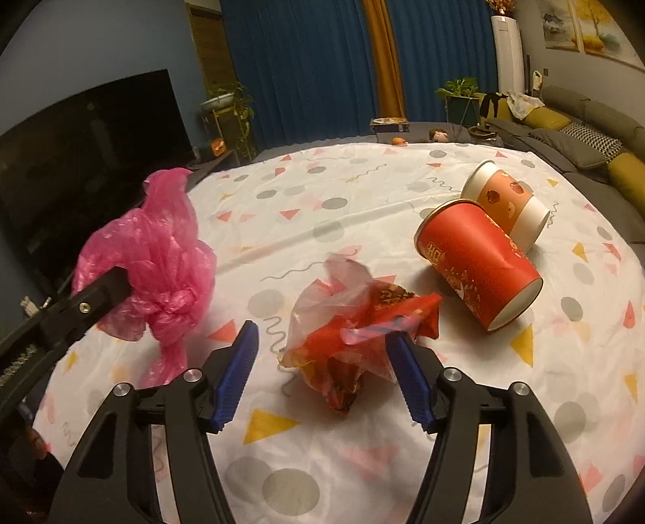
Measured from the camera, the orange-and-white cup at (x=505, y=204) is 17.7 centimeters away.
The spot at pixel (x=517, y=189) is farther from the camera than the red paper cup at (x=477, y=270) by 3.7 centimeters.
Subtracting the depth of the spot at pixel (x=374, y=304) from that of the spot at pixel (x=508, y=185) gives 6.2 centimeters.
From where the picture was taken, the spot at pixel (x=405, y=53) is about 206.5 centimeters away.
In this image, the depth of the spot at pixel (x=397, y=293) is roughly 11.8 centimeters.
The spot at pixel (x=137, y=323) is at a depth of 11.2 centimeters.
In this image, the depth of the spot at pixel (x=292, y=444) is roughly 11.9 centimeters.
The distance from the red paper cup at (x=477, y=270) to the spot at pixel (x=374, y=304) is 7.6 centimeters.
